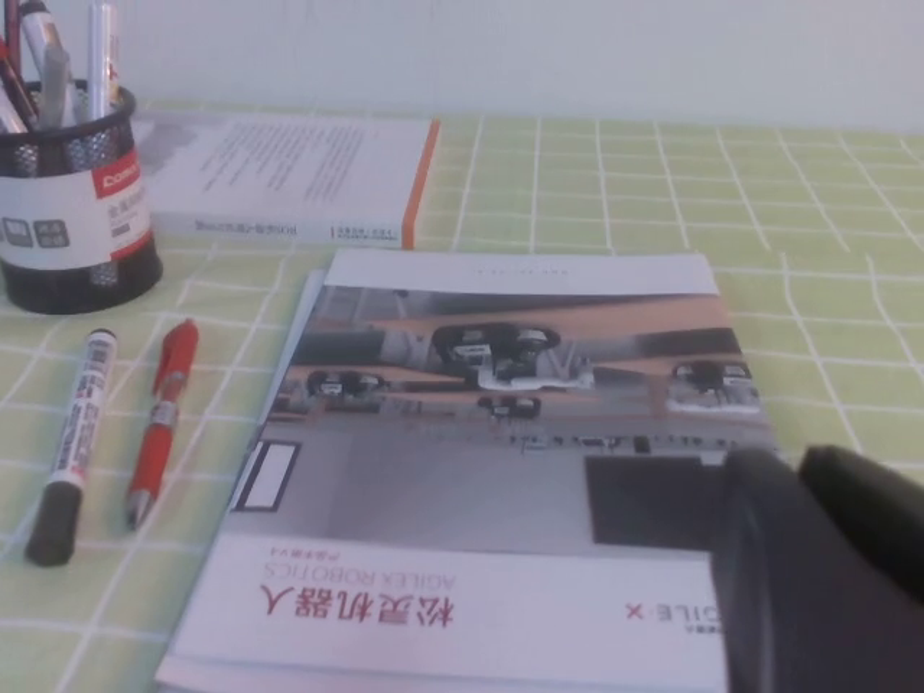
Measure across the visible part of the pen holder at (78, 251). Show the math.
True size ≈ 9.7 cm
Opposite edges: (59, 129), (88, 310)
Apparent size = √((88 − 59)² + (310 − 129)²) = 183 px
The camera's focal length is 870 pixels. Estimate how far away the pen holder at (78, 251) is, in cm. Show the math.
Depth = focal length × true size / apparent size = 870 × 9.7 / 183 = 46.1 cm
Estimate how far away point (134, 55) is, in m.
0.769
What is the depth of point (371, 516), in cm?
32.8
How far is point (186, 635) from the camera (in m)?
0.281
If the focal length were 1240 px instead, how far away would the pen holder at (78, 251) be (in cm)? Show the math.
Depth = focal length × true size / apparent size = 1240 × 9.7 / 183 = 65.7 cm
